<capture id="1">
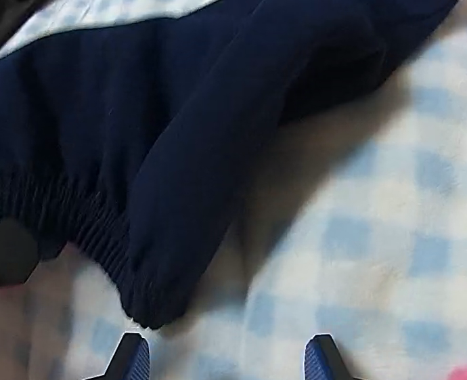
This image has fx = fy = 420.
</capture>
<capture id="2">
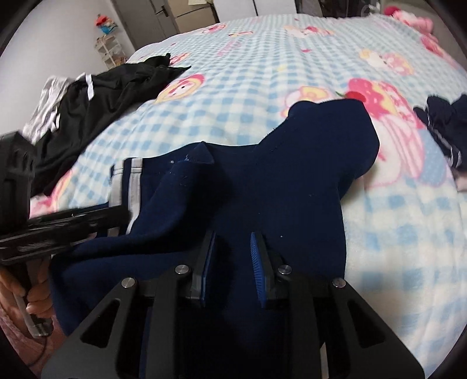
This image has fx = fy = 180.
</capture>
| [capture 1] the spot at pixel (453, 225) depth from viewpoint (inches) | 4.8 |
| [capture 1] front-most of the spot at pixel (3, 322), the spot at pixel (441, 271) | spot at pixel (441, 271) |
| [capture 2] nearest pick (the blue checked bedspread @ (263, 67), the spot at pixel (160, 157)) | spot at pixel (160, 157) |
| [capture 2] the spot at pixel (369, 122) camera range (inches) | 3.8 |
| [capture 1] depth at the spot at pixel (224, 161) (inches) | 5.5 |
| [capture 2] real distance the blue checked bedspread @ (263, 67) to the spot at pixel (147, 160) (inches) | 9.9 |
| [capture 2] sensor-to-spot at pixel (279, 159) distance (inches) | 4.8 |
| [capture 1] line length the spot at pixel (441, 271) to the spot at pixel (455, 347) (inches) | 1.0 |
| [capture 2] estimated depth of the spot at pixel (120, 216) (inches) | 5.4 |
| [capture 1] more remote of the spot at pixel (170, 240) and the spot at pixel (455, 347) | spot at pixel (170, 240) |
